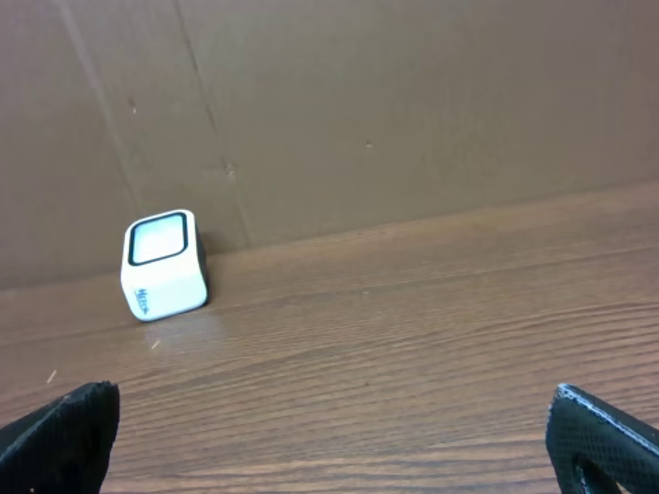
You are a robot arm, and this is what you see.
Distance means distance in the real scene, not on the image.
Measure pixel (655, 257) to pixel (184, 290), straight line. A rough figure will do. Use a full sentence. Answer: The actual distance between pixel (655, 257) and pixel (184, 290) is close to 50 centimetres.
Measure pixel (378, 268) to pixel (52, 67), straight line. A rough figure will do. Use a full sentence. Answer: The actual distance between pixel (378, 268) and pixel (52, 67) is close to 49 centimetres.
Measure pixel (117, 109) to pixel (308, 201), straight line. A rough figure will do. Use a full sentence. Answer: The actual distance between pixel (117, 109) and pixel (308, 201) is close to 28 centimetres.
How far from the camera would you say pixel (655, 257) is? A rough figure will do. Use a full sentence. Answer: In this image, the depth of pixel (655, 257) is roughly 44 centimetres.
